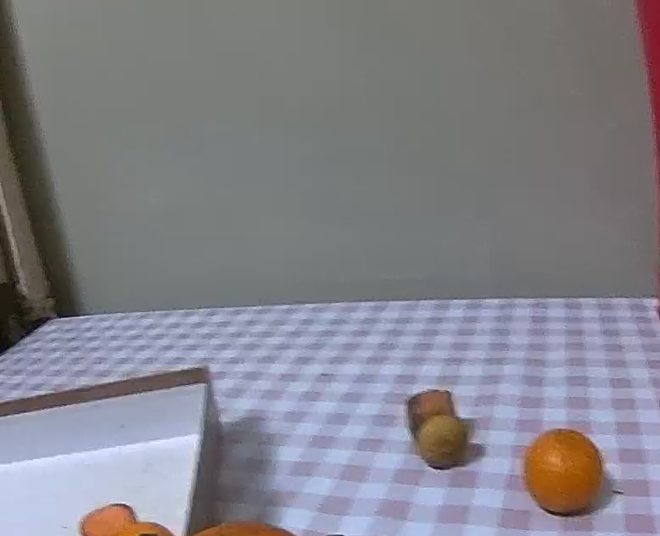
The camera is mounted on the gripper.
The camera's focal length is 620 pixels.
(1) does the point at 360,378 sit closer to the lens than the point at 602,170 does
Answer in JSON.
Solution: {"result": true}
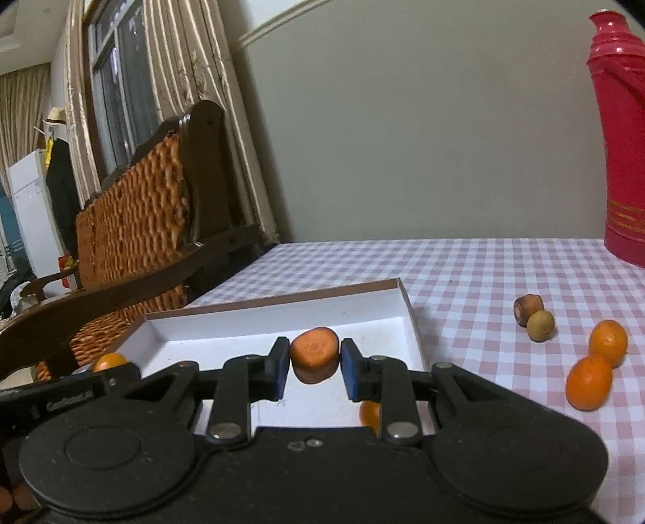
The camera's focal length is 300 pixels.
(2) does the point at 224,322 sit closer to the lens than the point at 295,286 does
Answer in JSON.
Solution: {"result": true}
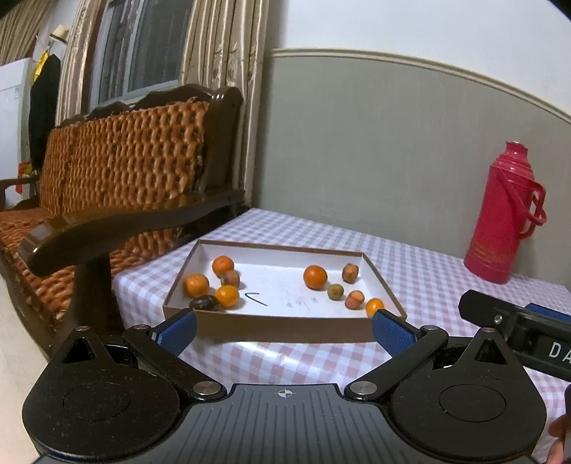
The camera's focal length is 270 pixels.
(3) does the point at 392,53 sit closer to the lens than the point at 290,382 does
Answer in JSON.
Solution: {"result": false}
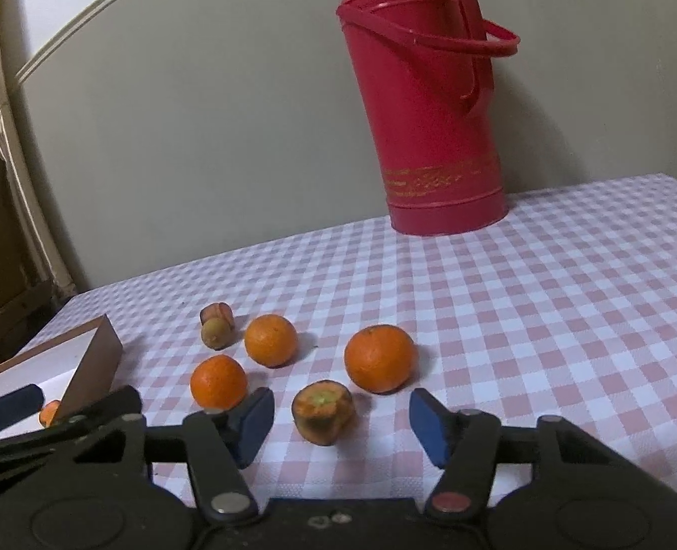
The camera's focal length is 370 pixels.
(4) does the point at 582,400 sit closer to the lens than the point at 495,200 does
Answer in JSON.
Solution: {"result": true}
